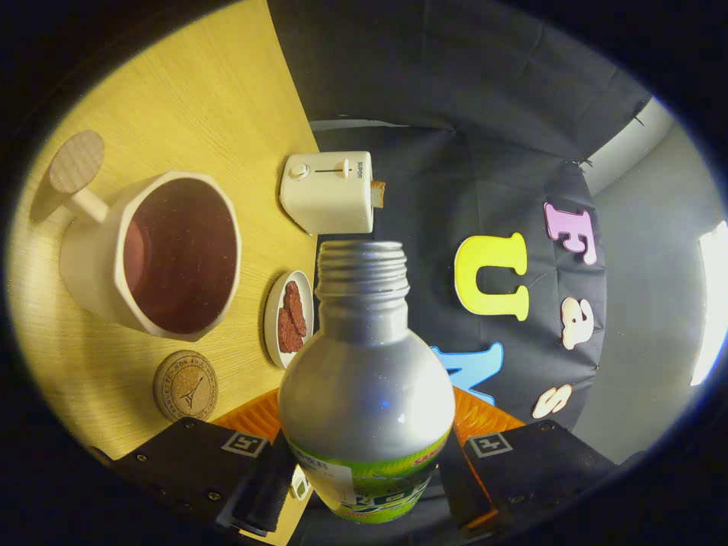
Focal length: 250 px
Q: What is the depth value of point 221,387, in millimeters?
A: 210 mm
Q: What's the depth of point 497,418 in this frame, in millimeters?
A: 78 mm
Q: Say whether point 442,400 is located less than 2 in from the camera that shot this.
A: no
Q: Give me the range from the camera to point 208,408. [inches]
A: 6.7 in
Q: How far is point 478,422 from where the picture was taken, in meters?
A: 0.078 m
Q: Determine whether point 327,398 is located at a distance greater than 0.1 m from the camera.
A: no
